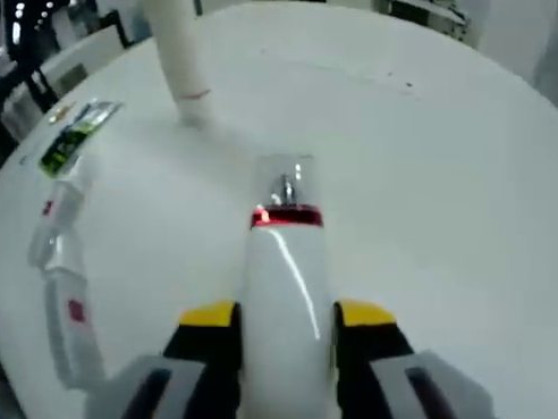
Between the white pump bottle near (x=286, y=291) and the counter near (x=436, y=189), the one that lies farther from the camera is the counter.
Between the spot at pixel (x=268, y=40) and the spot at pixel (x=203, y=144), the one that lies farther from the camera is the spot at pixel (x=268, y=40).
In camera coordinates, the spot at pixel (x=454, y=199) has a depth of 16.5 centimeters.
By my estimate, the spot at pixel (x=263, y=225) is 11.5 centimeters from the camera.
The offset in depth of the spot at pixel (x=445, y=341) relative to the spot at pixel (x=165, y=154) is -9.2 centimeters.
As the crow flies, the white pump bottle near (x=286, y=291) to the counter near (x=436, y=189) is 15.8 centimeters.
